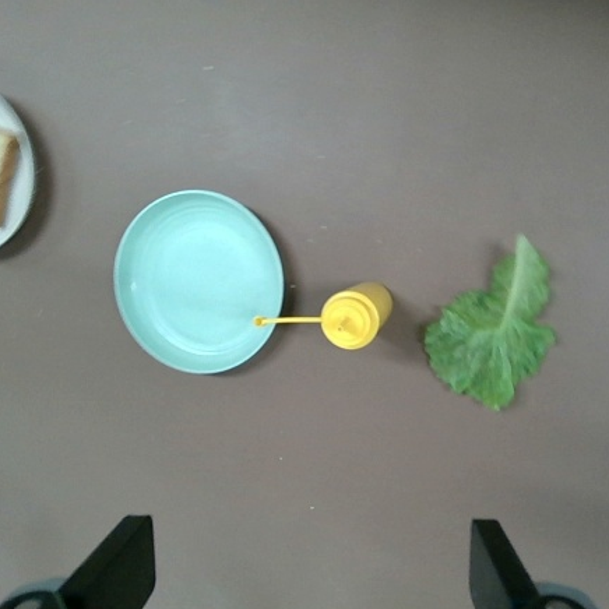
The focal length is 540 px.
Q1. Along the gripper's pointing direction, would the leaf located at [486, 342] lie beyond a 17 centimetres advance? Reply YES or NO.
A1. YES.

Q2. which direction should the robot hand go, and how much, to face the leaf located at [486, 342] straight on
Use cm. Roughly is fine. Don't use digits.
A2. Fifteen centimetres right, then one centimetre up.

